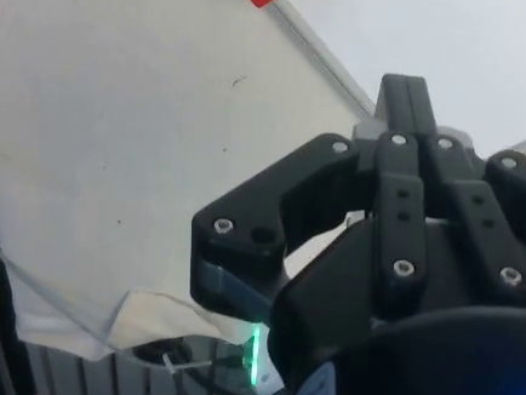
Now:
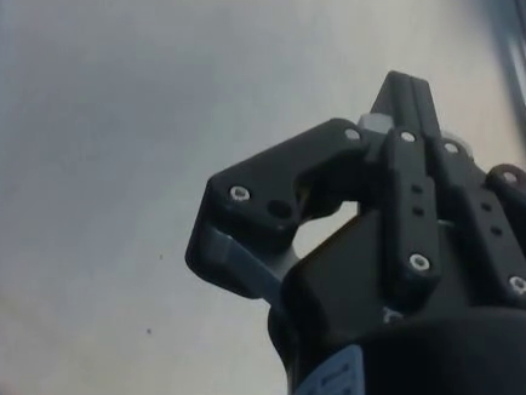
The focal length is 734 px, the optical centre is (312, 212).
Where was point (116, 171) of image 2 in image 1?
[54, 115]
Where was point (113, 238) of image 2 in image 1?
[70, 160]
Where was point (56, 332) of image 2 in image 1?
[61, 234]
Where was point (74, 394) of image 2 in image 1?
[89, 277]
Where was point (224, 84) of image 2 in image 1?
[94, 44]
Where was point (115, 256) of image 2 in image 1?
[76, 172]
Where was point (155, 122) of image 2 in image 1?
[64, 78]
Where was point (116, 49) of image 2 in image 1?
[23, 37]
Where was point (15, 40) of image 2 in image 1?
out of view
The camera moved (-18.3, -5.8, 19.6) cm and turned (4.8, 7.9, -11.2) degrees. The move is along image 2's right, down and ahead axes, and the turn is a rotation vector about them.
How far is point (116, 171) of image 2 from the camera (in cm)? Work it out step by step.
Match in image 1: (54, 115)
Lens distortion: small
Without the rotation = (54, 115) rotated by (-4.8, -7.9, 11.2) degrees = (-43, 112)
Parallax in x = -43 - 116 = -159 px
Pixels from centre = -43 - 312 = -355 px
Depth = (focal length · move right - pixels from centre · move ahead) / parallax = (734 · (-18.3) - (-355) · 19.6) / (-159) = (-13432.2 - (-6958)) / (-159) = -6474.2 / (-159) = 40.7 cm
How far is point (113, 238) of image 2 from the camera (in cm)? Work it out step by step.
Match in image 1: (70, 160)
Lens distortion: small
Without the rotation = (70, 160) rotated by (-4.8, -7.9, 11.2) degrees = (-36, 162)
Parallax in x = -36 - 113 = -149 px
Pixels from centre = -36 - 312 = -348 px
Depth = (focal length · move right - pixels from centre · move ahead) / parallax = (734 · (-18.3) - (-348) · 19.6) / (-149) = (-13432.2 - (-6820.8)) / (-149) = -6611.4 / (-149) = 44.4 cm
